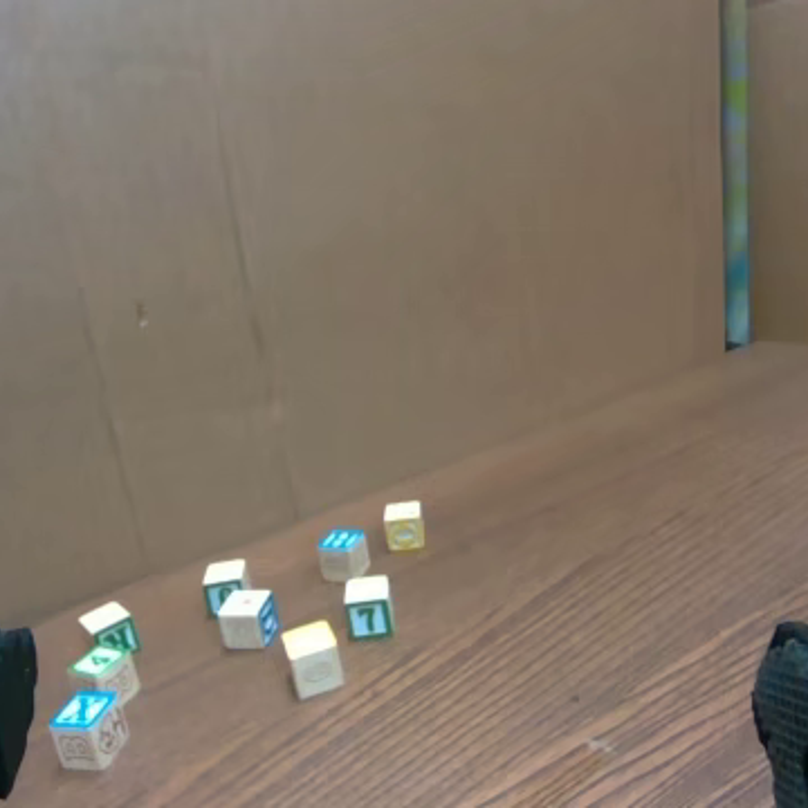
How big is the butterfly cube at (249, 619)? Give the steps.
Physical size ~ 3.8 cm
Opposite edges: (249, 591), (249, 647)
Size in pixels = 647 - 591 = 56 px
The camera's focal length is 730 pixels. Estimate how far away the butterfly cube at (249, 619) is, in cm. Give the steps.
Depth = focal length * physical size / size in pixels = 730 * 3.8 / 56 = 49.5 cm
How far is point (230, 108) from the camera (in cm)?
61.0
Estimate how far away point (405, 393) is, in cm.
75.2
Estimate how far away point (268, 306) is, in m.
0.659
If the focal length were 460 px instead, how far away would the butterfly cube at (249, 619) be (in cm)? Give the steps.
Depth = focal length * physical size / size in pixels = 460 * 3.8 / 56 = 31.2 cm
